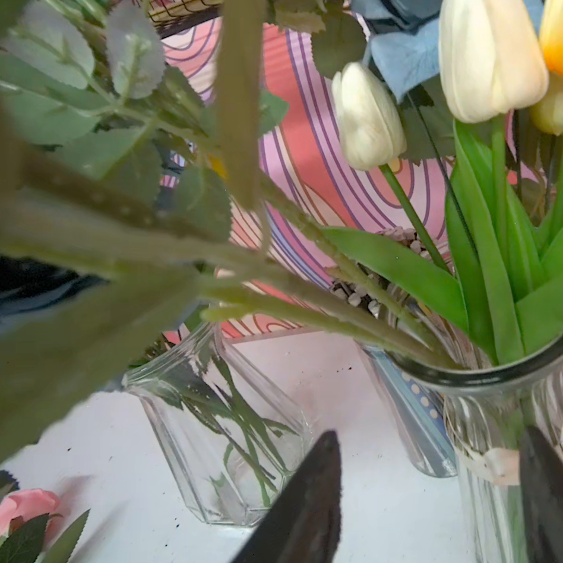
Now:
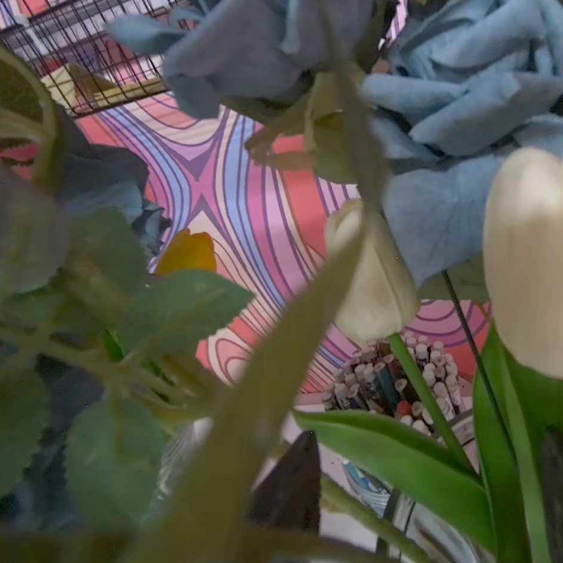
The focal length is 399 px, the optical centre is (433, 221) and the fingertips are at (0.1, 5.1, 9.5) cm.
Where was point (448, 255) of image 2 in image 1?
[418, 78]
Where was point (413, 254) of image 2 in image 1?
[392, 79]
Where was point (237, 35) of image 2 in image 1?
out of view
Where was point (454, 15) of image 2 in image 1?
out of view
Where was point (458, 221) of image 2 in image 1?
[425, 60]
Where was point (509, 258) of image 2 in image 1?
[450, 43]
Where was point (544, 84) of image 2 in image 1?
out of view
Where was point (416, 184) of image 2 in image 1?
[395, 41]
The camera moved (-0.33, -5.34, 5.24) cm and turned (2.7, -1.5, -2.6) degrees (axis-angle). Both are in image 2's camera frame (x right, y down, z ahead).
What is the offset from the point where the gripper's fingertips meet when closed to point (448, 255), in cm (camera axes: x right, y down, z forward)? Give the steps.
Match in image 1: (418, 78)
Lens distortion: small, but non-square pixels can throw off triangulation
Depth by eye ≈ 10.1 cm
Right of the camera = (x − centre x) × depth ÷ focal length = (448 − 433) × 10.1 ÷ 399 = 0.4 cm
Down from the camera = (y − centre y) × depth ÷ focal length = (255 − 221) × 10.1 ÷ 399 = 0.9 cm
Offset = (right, down, depth) − fingertips = (0.4, 0.9, 10.1) − (0.1, 5.1, 9.5) = (0.3, -4.2, 0.6) cm
Is that point where the fingertips would close? no
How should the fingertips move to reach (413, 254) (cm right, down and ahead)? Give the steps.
Match in image 1: (392, 79)
Lens distortion: small, but non-square pixels can throw off triangulation
Depth by eye ≈ 10.5 cm
Right of the camera = (x − centre x) × depth ÷ focal length = (413 − 433) × 10.5 ÷ 399 = -0.5 cm
Down from the camera = (y − centre y) × depth ÷ focal length = (254 − 221) × 10.5 ÷ 399 = 0.9 cm
Offset = (right, down, depth) − fingertips = (-0.5, 0.9, 10.5) − (0.1, 5.1, 9.5) = (-0.6, -4.2, 1.0) cm
Is that point where the fingertips would close? no
